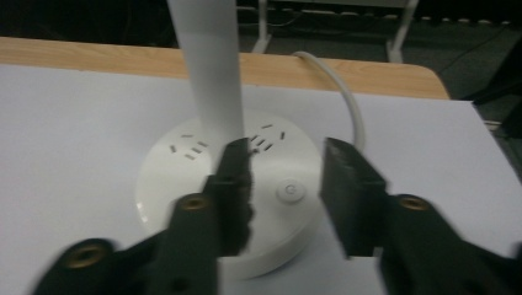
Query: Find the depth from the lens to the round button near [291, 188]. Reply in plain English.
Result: Looks like 0.155 metres.
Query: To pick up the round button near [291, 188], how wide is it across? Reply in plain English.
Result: That'd be about 0.016 metres.
